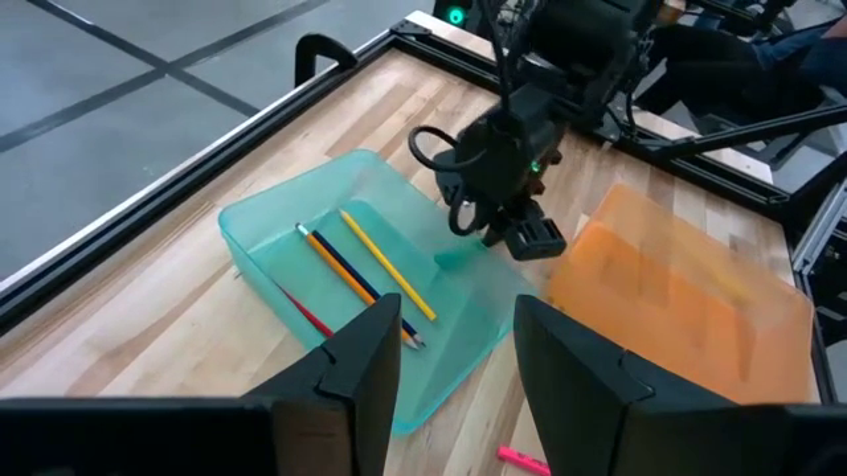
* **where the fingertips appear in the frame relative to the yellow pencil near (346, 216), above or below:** Below.
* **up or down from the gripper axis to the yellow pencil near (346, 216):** Down.
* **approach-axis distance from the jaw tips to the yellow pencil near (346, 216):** 0.379 m.
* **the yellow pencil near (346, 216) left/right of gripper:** Left.
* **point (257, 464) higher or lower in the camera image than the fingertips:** Lower.
